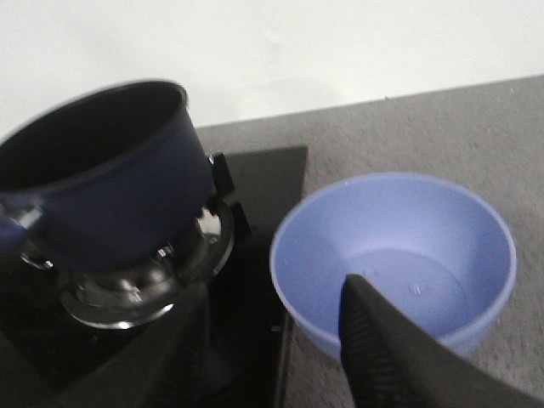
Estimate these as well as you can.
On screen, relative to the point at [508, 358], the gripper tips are higher.
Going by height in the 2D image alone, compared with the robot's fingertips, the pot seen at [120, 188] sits higher.
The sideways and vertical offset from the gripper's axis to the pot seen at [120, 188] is 0.104 m to the left and 0.025 m down.
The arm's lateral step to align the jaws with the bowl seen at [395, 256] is 0.100 m to the right.
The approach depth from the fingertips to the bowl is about 0.198 m.
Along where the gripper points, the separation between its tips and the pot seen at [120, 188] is 0.171 m.
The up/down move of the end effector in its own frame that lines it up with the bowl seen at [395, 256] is 0.094 m down.
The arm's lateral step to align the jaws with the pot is 0.104 m to the left.
